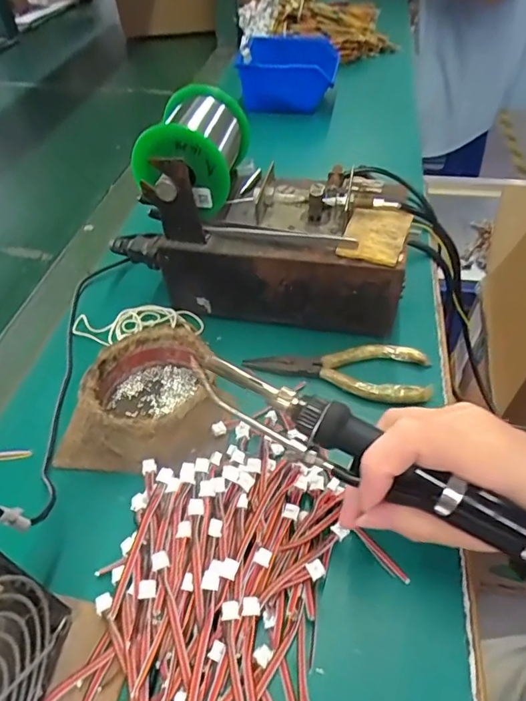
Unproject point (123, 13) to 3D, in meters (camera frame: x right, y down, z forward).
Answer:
(-0.269, -0.647, 0.907)

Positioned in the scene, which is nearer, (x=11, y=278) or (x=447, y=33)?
(x=11, y=278)

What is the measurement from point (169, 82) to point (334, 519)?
991 mm

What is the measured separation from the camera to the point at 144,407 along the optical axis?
0.327 m

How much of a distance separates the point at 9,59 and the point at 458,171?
1057mm

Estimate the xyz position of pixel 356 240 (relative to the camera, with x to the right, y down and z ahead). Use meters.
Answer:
(0.064, -0.075, 0.322)

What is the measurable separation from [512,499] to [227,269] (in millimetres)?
232

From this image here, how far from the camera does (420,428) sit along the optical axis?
19.8cm

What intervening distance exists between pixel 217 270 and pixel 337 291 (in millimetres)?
89

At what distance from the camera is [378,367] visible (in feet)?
1.143

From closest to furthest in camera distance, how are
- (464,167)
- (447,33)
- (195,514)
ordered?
1. (195,514)
2. (447,33)
3. (464,167)

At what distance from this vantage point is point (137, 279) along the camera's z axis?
423mm

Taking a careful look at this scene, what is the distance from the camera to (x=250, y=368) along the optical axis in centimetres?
35.0

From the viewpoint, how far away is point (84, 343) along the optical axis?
0.373 metres

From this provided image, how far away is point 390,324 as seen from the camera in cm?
35.0

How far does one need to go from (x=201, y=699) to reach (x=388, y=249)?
0.274 m

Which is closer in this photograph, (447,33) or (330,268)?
(330,268)

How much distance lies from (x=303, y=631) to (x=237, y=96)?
0.652 meters

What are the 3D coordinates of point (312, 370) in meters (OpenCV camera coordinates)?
(0.036, 0.014, 0.342)

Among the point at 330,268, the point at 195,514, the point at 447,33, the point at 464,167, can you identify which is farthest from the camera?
the point at 464,167

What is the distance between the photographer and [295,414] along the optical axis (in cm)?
22.8

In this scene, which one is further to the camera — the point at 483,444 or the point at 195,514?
the point at 195,514

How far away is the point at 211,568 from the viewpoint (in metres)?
0.234
